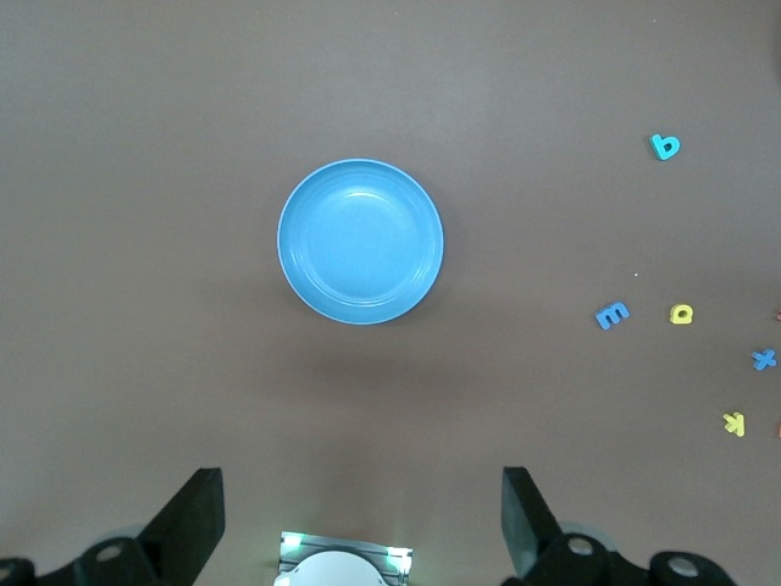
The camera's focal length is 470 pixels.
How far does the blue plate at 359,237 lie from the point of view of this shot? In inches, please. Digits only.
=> 22.7
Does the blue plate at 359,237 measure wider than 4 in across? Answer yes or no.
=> Yes.
